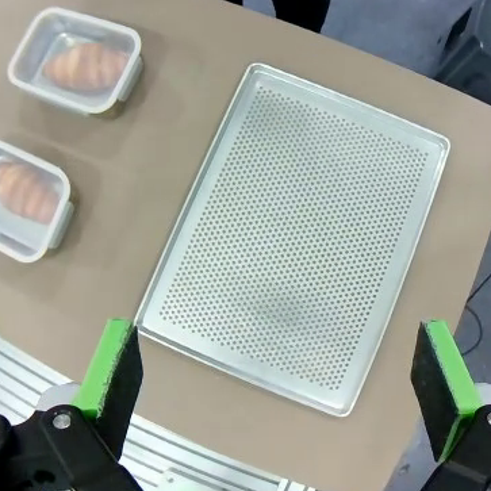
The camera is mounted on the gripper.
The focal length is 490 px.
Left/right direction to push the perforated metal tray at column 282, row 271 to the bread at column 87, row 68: left.
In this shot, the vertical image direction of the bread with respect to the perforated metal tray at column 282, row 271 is up.
